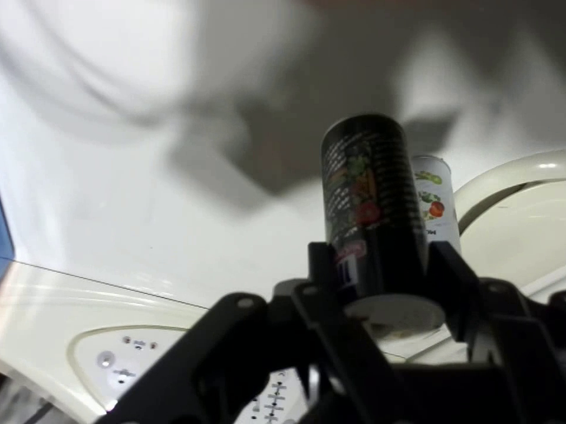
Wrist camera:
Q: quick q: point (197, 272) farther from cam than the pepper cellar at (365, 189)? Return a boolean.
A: true
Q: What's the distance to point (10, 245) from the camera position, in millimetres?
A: 452mm, roughly.
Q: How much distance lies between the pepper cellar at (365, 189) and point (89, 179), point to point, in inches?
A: ~11in
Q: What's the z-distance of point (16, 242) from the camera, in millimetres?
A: Somewhere near 451mm.
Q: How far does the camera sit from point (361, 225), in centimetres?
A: Around 16cm.
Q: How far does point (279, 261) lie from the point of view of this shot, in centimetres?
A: Its depth is about 43cm.
